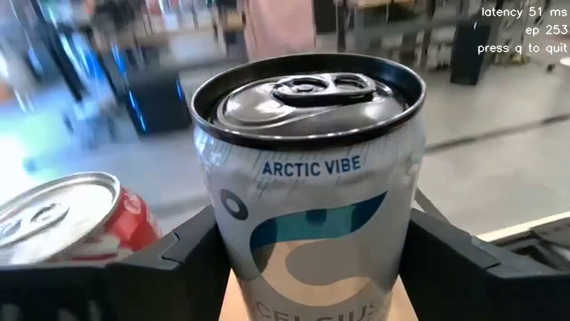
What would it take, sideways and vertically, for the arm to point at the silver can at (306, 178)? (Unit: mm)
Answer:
Move 8 mm left and 31 mm up to align with the silver can at (306, 178).
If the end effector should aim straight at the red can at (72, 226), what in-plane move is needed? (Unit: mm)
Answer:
Needs 93 mm left and 5 mm down to point at the red can at (72, 226).
